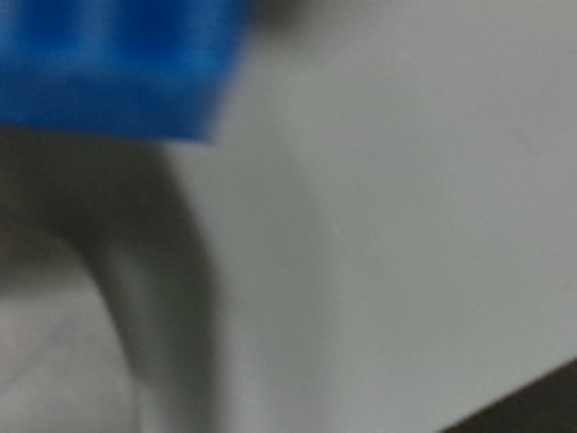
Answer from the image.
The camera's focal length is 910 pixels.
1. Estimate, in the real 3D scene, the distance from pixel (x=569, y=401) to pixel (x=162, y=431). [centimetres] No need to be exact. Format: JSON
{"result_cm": 22}
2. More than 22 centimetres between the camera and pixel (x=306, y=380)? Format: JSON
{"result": false}
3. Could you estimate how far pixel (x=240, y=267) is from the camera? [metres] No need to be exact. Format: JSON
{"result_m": 0.10}
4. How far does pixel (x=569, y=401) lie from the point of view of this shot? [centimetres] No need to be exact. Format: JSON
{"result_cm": 30}
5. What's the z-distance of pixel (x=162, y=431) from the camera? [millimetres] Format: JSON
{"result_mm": 109}
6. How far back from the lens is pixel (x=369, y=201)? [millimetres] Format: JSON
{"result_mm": 93}
